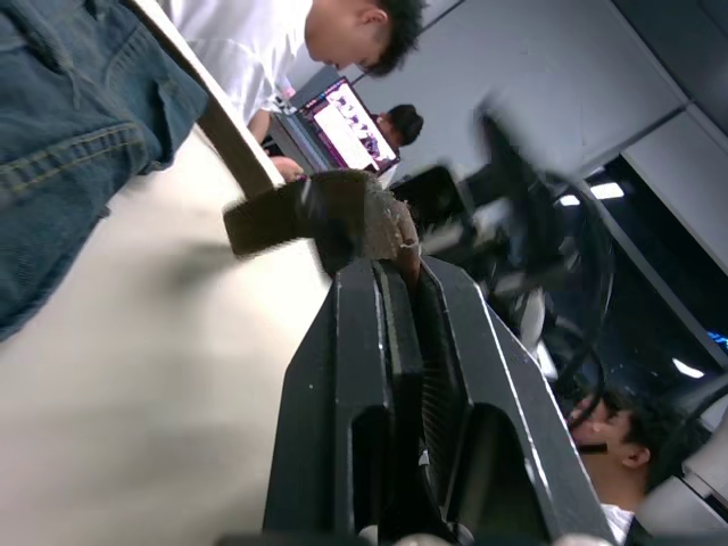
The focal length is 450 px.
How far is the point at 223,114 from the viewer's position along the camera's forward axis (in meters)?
0.457

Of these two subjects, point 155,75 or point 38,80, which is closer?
point 38,80

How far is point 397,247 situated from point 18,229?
0.147 m

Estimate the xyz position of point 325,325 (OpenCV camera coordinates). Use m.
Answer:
(-0.006, 0.008, 0.069)

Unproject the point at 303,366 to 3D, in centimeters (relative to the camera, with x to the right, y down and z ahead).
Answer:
(-0.8, 1.4, 6.5)

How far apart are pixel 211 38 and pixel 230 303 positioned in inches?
27.44

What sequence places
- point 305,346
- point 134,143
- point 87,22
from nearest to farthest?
1. point 305,346
2. point 134,143
3. point 87,22

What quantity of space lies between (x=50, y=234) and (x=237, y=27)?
764 millimetres

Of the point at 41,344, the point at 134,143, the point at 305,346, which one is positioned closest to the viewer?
the point at 305,346

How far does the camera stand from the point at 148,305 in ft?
0.702

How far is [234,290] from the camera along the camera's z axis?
293 mm

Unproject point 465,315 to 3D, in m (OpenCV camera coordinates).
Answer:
(0.016, 0.007, 0.068)

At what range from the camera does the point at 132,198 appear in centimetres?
26.1

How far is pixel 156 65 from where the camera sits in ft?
1.202

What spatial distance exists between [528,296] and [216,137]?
0.359 metres

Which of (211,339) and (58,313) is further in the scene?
(211,339)

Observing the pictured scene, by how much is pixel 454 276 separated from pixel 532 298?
0.540 ft

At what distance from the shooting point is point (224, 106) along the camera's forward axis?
19.59 inches

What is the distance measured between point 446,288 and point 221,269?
0.808ft

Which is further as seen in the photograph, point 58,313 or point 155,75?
point 155,75

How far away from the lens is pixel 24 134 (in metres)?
0.181

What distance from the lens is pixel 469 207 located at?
0.240 meters

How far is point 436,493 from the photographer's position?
0.226 feet
